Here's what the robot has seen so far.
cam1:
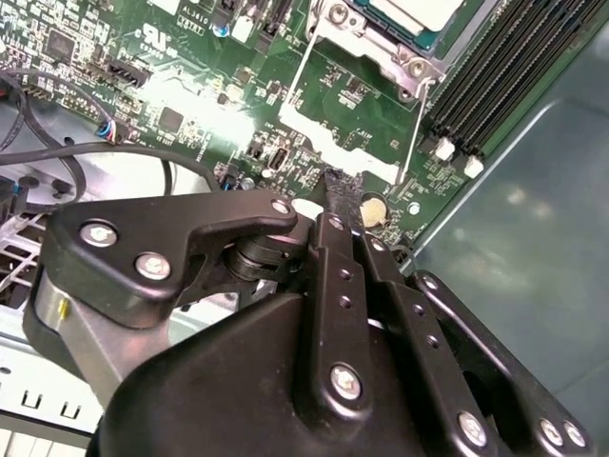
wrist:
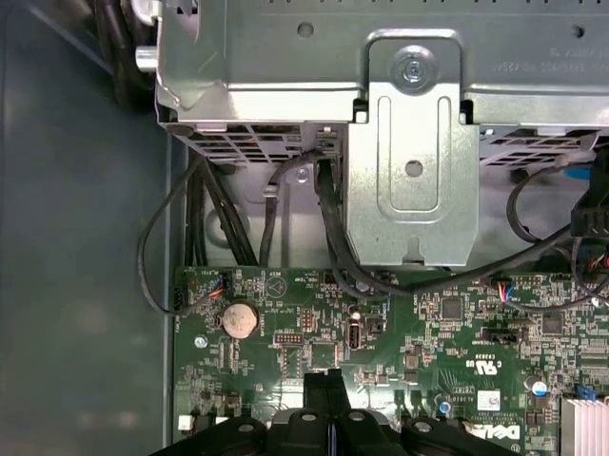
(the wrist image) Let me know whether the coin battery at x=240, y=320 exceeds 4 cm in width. No
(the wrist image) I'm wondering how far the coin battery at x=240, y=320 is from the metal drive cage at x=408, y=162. 13 cm
